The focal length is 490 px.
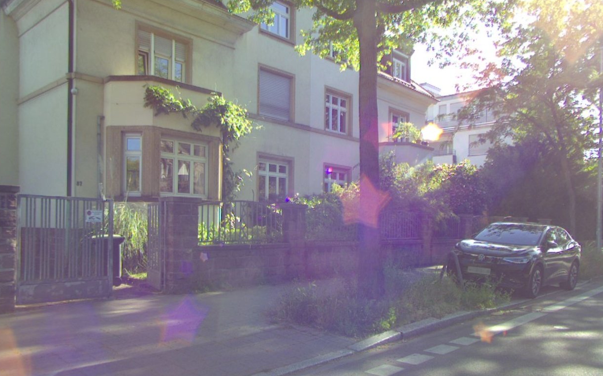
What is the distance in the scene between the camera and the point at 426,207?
17.2m

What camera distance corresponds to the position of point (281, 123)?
62.3ft

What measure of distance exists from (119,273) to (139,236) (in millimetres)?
1877

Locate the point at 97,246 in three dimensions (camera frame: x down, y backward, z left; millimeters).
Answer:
(950, -7924, 3469)

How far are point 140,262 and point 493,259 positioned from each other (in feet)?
26.6

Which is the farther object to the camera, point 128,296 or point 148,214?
point 148,214

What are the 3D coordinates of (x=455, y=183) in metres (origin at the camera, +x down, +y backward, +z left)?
(-0.17, -25.39, -7.49)

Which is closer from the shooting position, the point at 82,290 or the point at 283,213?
the point at 82,290

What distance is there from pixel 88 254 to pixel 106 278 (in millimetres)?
528

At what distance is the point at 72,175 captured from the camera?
12.6 meters

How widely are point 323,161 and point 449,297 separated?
11.9 meters

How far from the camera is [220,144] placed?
15.7 m

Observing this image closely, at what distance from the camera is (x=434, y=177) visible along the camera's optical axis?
25698 millimetres

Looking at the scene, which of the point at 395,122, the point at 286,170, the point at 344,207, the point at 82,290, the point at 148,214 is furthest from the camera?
the point at 395,122

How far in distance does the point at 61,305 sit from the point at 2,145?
10344 mm

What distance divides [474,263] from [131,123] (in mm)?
9255

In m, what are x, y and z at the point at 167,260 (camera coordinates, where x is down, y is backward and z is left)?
(1.33, -9.07, 2.57)

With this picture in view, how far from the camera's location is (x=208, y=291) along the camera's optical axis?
30.0ft

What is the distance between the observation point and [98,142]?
13032mm

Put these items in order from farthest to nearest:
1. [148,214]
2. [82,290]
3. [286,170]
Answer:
[286,170] > [148,214] > [82,290]

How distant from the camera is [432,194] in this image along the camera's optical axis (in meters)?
21.9

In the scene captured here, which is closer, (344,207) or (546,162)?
(344,207)

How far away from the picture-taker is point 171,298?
8247 mm
